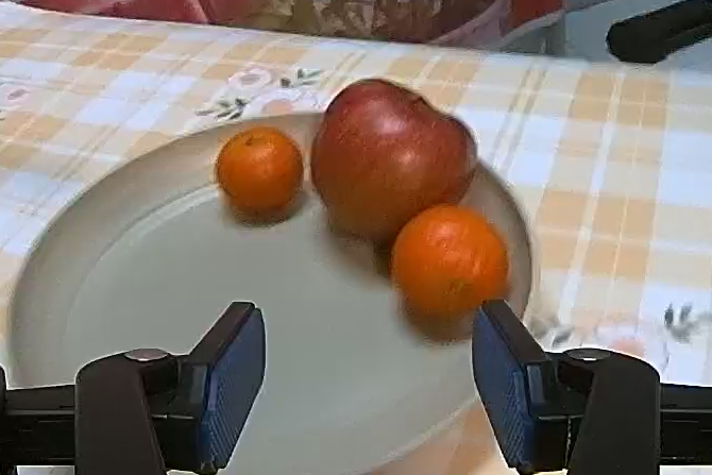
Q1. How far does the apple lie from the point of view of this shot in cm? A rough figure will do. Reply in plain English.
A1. It's roughly 28 cm from the lens.

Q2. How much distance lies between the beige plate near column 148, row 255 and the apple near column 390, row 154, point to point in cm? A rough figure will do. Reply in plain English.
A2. About 12 cm apart.

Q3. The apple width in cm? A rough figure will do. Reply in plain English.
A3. About 6 cm.

